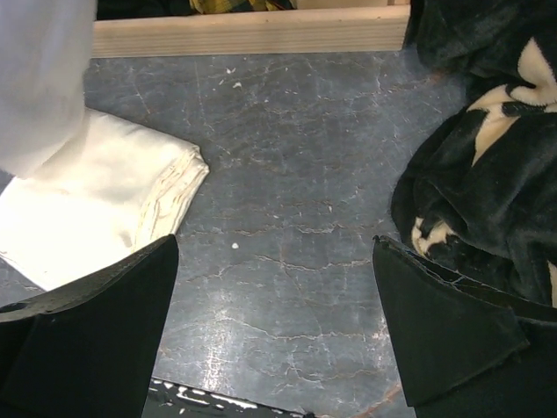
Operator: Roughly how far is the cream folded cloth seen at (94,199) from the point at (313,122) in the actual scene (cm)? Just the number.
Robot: 27.9
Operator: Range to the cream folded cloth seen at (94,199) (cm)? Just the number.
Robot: 41.5
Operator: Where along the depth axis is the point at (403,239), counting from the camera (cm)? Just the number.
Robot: 32.7
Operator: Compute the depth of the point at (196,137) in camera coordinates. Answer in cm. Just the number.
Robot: 42.0
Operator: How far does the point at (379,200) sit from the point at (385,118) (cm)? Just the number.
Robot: 9.6
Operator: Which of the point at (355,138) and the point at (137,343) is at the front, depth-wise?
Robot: point at (137,343)
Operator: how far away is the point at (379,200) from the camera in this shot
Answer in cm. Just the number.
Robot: 35.9
